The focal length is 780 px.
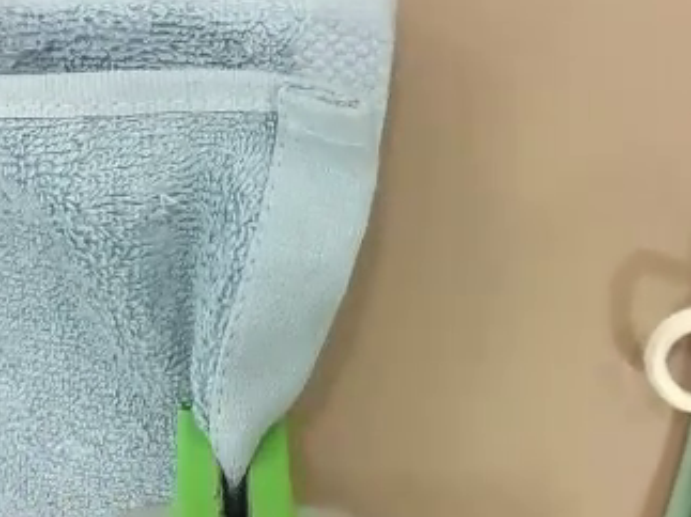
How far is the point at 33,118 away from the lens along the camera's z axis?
0.141 metres

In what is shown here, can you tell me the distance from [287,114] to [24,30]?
5.7 cm

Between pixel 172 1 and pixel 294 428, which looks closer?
pixel 172 1

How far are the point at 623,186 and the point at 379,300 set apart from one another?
0.061m

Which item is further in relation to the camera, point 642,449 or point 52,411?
point 642,449

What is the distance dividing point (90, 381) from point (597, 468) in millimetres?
129

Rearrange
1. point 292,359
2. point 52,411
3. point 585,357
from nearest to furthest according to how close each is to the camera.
point 292,359
point 52,411
point 585,357

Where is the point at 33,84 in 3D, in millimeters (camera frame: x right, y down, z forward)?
(-60, -34, 140)

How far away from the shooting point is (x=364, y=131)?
0.141 m

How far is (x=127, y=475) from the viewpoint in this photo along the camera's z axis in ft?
0.543

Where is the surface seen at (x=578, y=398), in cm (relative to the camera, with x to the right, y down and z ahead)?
(5.8, 3.4, 18.5)

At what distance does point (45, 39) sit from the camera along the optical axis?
14.1 centimetres

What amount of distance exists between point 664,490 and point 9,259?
0.585 ft

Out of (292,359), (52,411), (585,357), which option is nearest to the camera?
(292,359)

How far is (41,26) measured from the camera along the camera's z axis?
14.1cm

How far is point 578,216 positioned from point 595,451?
6.4 centimetres

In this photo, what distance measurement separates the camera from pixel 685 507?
0.195 meters

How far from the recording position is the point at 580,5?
155 mm

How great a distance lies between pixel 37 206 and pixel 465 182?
0.293 ft

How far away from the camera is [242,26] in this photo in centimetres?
13.9

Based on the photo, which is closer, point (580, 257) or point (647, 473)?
point (580, 257)

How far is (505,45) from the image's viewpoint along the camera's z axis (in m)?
0.156

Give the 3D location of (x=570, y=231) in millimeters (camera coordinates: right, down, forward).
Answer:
(51, -6, 171)
